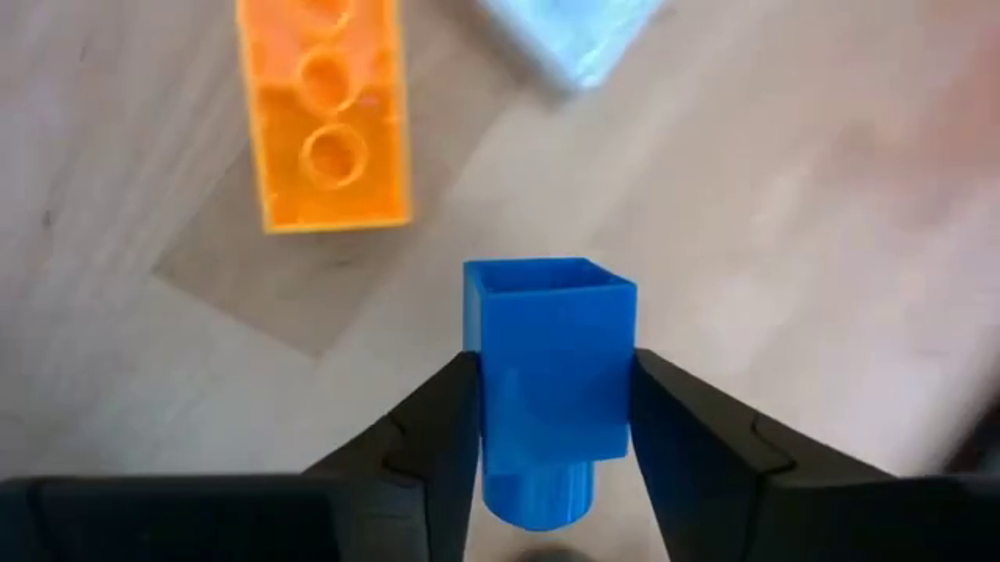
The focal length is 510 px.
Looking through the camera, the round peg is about 0.099 m away.
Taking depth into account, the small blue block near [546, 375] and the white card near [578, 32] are 0.085 m apart.
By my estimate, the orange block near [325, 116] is 0.106 m from the camera.
